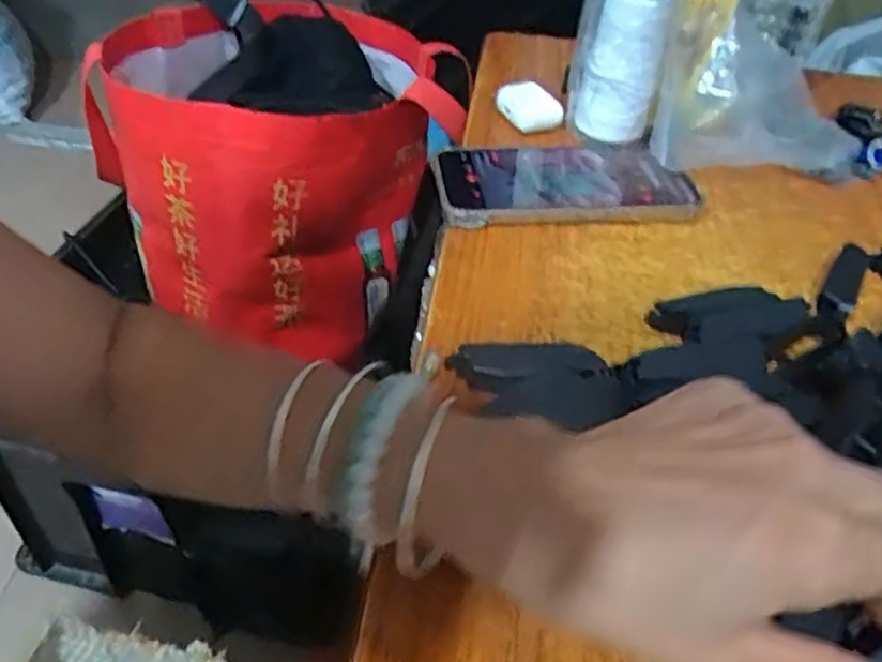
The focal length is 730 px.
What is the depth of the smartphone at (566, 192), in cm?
47.0
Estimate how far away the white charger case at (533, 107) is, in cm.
53.3
